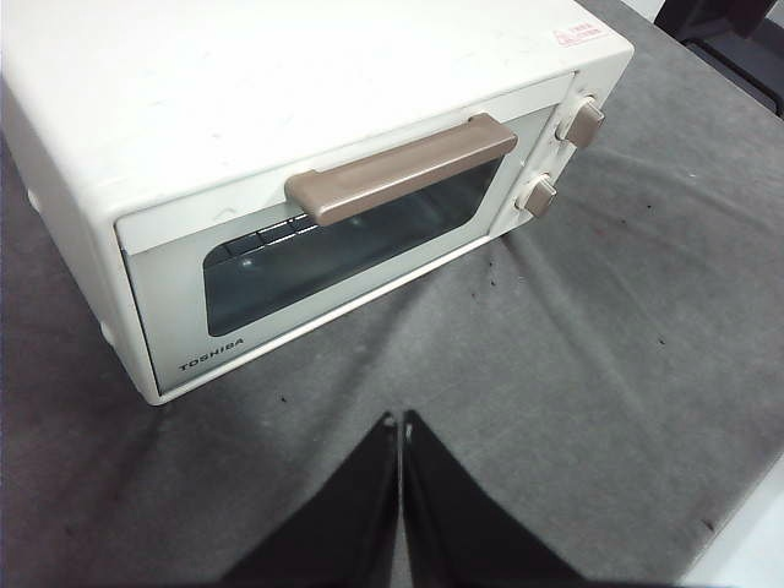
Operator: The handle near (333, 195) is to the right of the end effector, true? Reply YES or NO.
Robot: NO
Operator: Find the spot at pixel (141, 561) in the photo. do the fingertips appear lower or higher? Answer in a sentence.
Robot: The fingertips are higher in the photo.
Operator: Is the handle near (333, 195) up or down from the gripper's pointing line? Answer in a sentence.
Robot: To aim directly at the handle near (333, 195), the end effector must shift, in its own frame, up.
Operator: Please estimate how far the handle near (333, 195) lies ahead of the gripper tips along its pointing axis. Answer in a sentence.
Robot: To be level with the handle near (333, 195), the gripper must still advance 157 millimetres.
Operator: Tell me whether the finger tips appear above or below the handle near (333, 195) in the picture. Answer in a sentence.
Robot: In the picture, the finger tips are below the handle near (333, 195).
